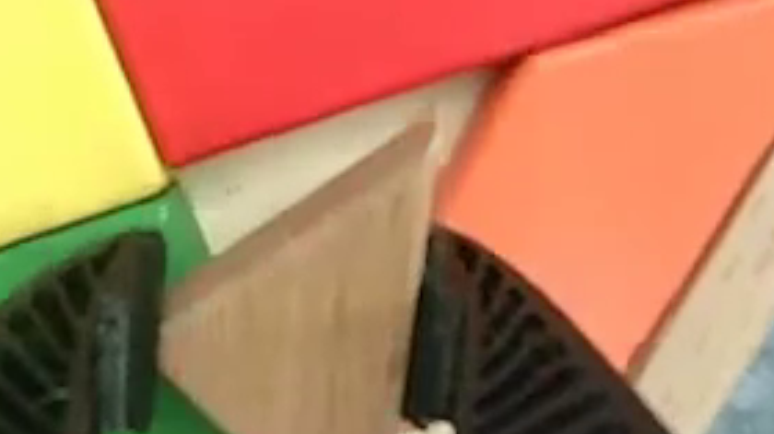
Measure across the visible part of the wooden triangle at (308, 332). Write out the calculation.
Physical span ≈ 2.3 cm
Edges: (160, 314), (410, 345)
Apparent span = √((410 - 160)² + (345 - 314)²) = 252 px
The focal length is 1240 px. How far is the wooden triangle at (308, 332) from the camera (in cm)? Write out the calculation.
Depth = focal length · physical span / apparent span = 1240 · 2.3 / 252 = 11.3 cm
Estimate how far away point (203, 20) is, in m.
0.121
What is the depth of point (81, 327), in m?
0.106
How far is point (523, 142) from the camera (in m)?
0.124
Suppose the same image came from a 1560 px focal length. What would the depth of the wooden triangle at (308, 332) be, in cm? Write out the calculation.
Depth = focal length · physical span / apparent span = 1560 · 2.3 / 252 = 14.2 cm
